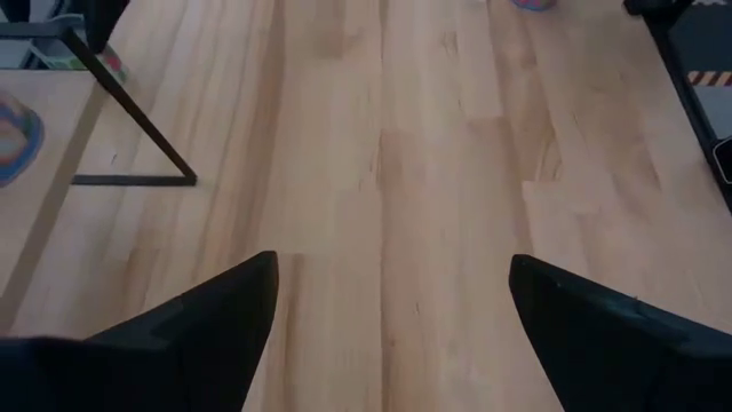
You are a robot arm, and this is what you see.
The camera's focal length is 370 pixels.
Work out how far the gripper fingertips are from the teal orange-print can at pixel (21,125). Approximately 9 inches
